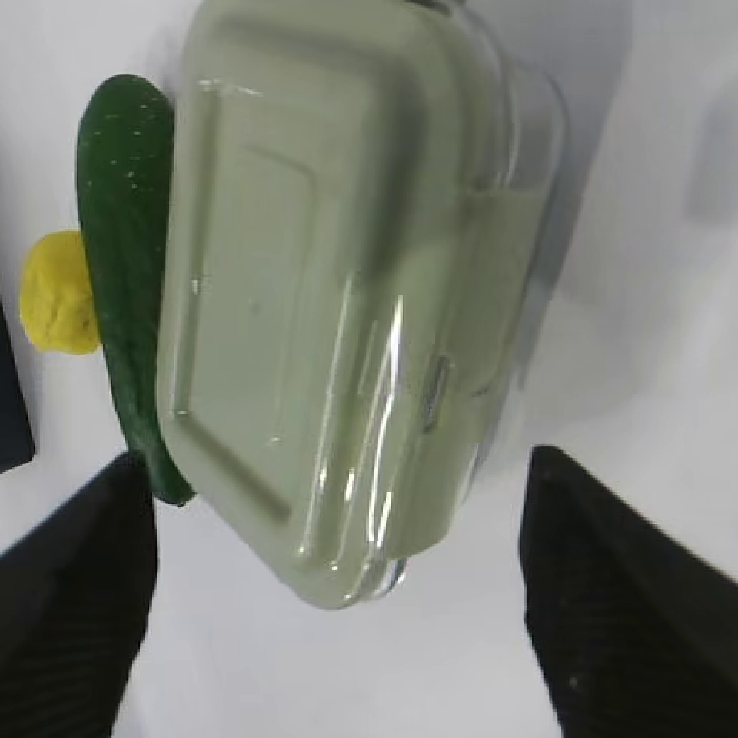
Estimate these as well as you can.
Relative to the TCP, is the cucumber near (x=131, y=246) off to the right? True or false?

false

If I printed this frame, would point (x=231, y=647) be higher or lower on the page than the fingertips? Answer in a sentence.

In the frame, point (x=231, y=647) appears lower than the fingertips.

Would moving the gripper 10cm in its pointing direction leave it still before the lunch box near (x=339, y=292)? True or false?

false

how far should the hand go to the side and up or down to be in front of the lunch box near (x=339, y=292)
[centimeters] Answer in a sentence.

Go 0.2cm to the right and 1.9cm up.

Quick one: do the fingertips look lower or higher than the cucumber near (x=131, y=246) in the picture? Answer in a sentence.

In the picture, the fingertips appear lower than the cucumber near (x=131, y=246).

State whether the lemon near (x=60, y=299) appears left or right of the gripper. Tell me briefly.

Left, judging by the image.

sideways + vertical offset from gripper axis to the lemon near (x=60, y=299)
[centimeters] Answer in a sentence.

Shift 11.7cm to the left and 4.9cm down.

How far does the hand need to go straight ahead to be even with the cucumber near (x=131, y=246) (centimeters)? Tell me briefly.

16.9cm or so.

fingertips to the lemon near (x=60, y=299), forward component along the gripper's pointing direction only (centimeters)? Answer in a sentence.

That'd be 21.8cm.

